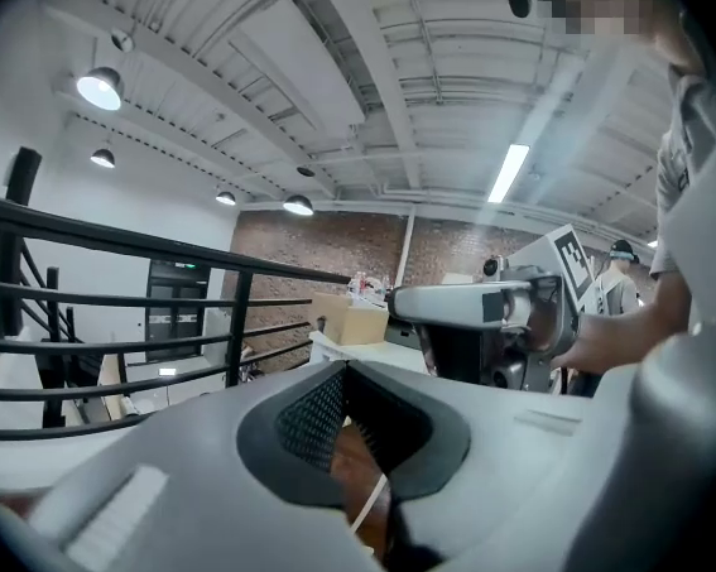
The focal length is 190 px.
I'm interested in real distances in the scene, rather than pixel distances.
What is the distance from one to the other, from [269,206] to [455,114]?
5.065 metres

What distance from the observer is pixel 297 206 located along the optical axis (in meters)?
2.848

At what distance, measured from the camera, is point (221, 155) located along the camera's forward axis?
2974 millimetres

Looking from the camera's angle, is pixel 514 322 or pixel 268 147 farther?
pixel 268 147

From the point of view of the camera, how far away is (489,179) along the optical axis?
261.9 cm

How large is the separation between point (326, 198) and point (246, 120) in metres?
2.739

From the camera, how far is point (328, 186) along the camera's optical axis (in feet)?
12.508

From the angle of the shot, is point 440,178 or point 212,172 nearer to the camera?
point 440,178

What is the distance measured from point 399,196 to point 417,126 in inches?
55.12

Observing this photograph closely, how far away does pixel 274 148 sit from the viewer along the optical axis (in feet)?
7.822

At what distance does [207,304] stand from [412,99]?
2.615m

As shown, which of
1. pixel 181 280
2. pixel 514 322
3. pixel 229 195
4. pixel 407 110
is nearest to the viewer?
pixel 514 322

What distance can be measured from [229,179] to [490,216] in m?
6.672

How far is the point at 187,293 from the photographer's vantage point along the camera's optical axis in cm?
466.0

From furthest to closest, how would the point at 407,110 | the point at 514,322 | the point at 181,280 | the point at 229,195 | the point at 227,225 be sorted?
the point at 227,225
the point at 181,280
the point at 229,195
the point at 407,110
the point at 514,322

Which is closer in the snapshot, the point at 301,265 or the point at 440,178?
the point at 440,178

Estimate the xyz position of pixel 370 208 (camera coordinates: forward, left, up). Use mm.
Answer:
(3854, -285, 1636)

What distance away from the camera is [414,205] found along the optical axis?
3.412 meters

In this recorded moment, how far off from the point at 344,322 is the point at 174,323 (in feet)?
22.054

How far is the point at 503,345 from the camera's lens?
13.5 centimetres

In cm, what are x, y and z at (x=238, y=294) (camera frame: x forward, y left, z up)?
(83.3, 58.6, -5.2)

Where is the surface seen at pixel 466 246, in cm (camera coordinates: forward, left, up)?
(318.1, -196.9, 67.5)

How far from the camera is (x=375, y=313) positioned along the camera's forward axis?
718 mm
